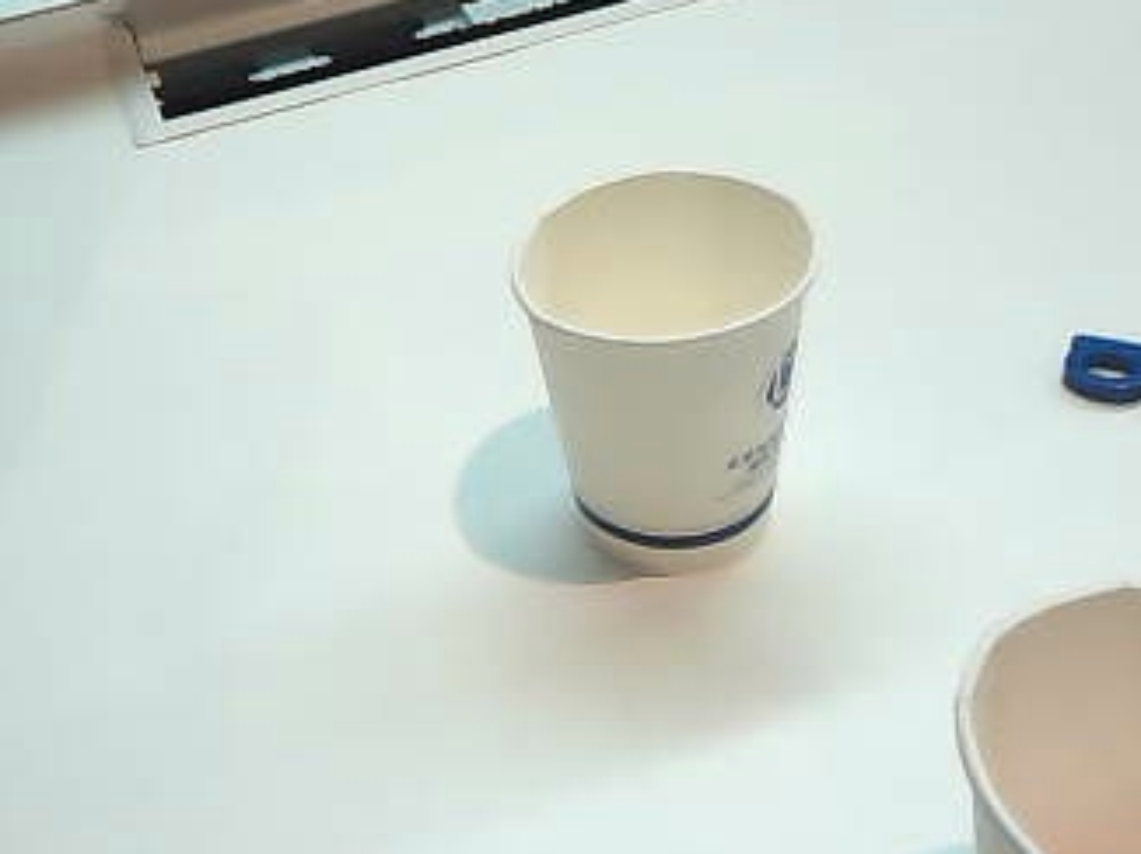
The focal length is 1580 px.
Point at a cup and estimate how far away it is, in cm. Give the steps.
Position in the image: (663, 278)
Opposite edges: (615, 555), (679, 172)
Size in the image = sqrt((679 - 615)**2 + (555 - 172)**2) = 388 px
Physical size ~ 10.1 cm
Depth = focal length * physical size / size in the image = 1580 * 10.1 / 388 = 41.1 cm
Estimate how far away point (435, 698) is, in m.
0.39
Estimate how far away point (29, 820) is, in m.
0.38
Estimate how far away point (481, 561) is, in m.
0.42
